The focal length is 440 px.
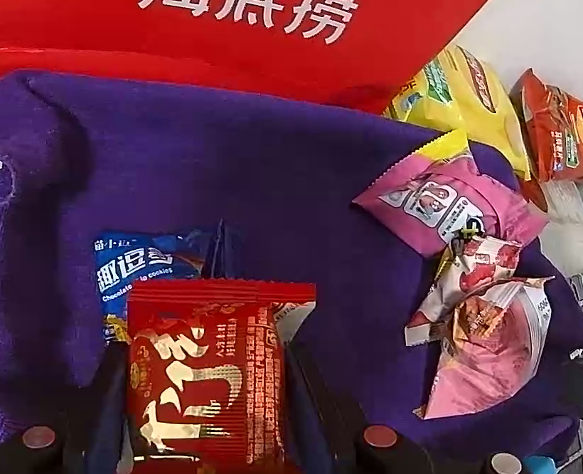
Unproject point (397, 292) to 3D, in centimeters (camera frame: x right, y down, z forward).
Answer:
(6.1, 3.0, 24.1)

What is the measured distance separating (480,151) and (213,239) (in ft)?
0.720

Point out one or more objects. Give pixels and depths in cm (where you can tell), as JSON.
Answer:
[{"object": "blue cookie packet", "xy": [145, 268]}, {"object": "red snack packet", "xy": [209, 403], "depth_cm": 9.8}, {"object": "purple cloth", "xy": [216, 161], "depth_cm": 22.0}]

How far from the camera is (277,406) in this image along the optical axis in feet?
0.338

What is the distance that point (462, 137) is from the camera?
0.279 metres

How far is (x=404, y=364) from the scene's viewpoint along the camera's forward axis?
0.225 metres

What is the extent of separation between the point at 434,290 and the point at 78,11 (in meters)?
0.216

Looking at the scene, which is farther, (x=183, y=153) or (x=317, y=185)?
(x=317, y=185)

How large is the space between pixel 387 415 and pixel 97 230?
0.167m

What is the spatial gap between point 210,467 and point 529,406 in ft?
0.790

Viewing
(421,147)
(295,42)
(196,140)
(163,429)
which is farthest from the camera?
(421,147)

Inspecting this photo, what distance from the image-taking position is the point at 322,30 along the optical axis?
190mm

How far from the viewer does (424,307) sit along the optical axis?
23.1 cm

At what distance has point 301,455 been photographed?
94 millimetres

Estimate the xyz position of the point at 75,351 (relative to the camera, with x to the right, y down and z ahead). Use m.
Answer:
(-0.083, 0.045, 0.152)

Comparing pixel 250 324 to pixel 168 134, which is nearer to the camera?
pixel 250 324

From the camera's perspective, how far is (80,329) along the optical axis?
0.157m

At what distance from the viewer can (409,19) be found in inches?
7.56
